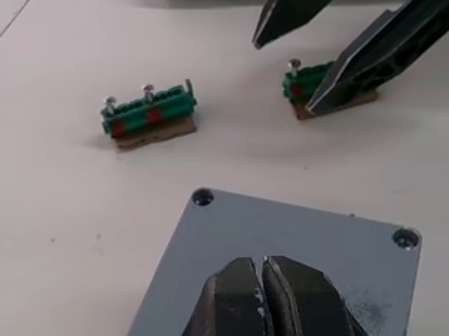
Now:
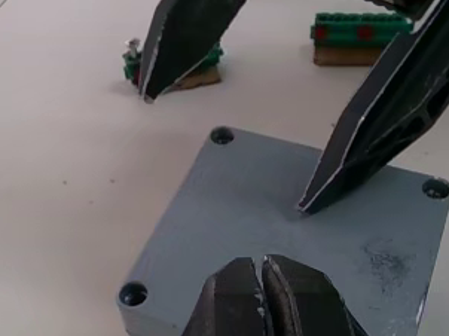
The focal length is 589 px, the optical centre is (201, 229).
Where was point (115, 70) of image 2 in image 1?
[93, 126]
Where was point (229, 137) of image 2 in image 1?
[210, 197]
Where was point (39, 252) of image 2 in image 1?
[33, 313]
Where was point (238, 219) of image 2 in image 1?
hidden
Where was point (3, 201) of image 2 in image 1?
out of view
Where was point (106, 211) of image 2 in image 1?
[95, 269]
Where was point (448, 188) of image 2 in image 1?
[417, 237]
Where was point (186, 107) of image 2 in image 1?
[165, 160]
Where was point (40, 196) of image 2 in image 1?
[30, 258]
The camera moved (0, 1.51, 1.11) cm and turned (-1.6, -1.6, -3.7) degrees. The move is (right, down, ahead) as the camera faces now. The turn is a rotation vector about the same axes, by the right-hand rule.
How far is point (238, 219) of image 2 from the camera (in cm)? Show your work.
Same point in image 1: hidden, so can't triangulate
Depth ≈ 16.0 cm
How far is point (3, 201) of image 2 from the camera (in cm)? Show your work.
Same point in image 1: out of view, so can't triangulate
Depth ≈ 26.0 cm
